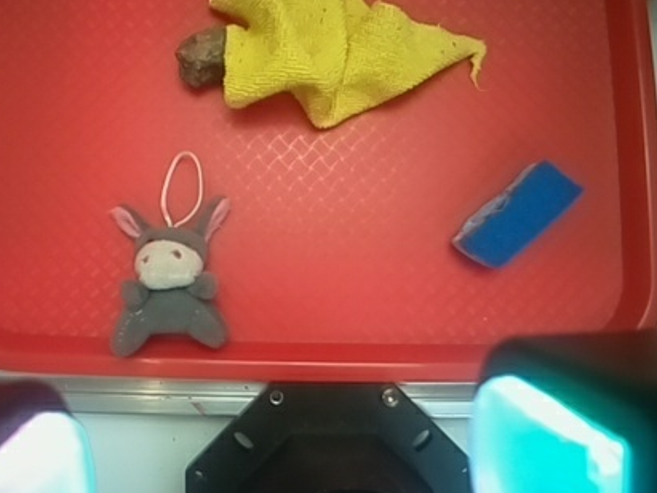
Given 0.2 m, is the spot at pixel [637, 66] nearer the camera than that?
No
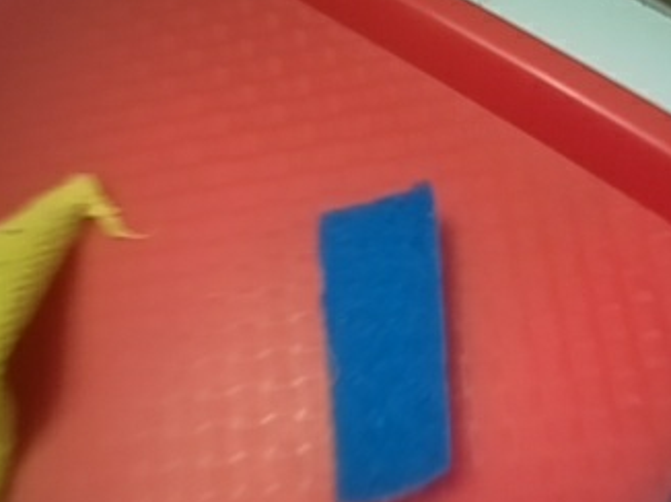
Given 0.1 m, is the spot at pixel [480, 52] nearer the camera than that?
No
